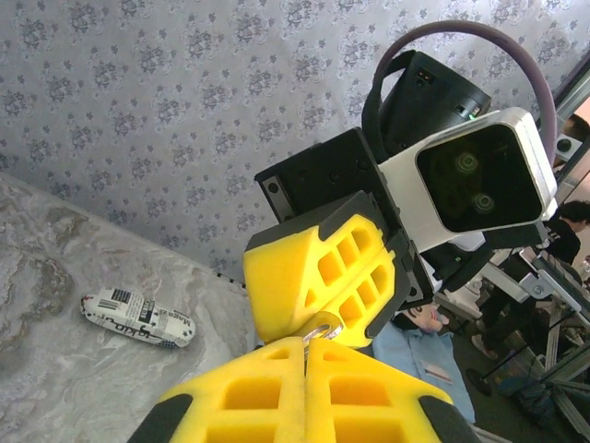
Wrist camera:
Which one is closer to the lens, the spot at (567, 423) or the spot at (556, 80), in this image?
The spot at (556, 80) is the nearer one.
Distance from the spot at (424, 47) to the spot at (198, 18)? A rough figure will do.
Estimated: 39 cm.
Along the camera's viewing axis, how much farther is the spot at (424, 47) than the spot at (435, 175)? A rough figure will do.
Just about 47 cm.
